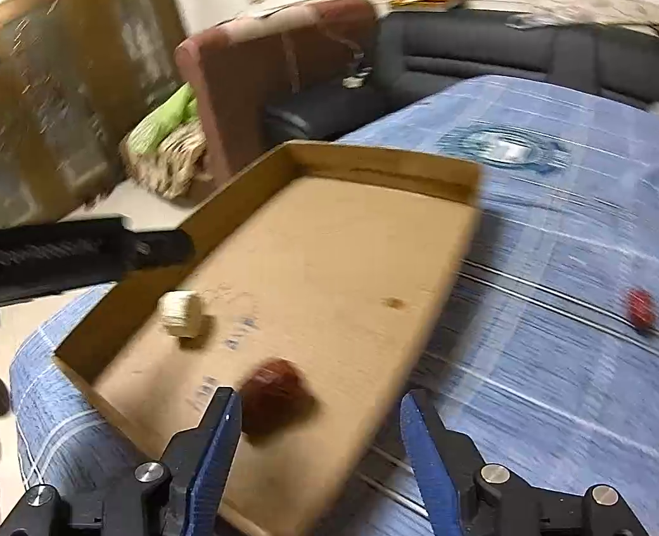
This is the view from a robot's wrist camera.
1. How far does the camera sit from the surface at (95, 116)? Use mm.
about 2672 millimeters
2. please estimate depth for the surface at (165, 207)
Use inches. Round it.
about 90 inches
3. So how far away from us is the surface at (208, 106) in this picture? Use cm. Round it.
about 141 centimeters
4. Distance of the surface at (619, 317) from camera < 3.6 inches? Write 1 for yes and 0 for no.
0
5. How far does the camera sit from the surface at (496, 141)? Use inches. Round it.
about 17 inches
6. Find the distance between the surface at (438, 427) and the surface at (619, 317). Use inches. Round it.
about 8 inches
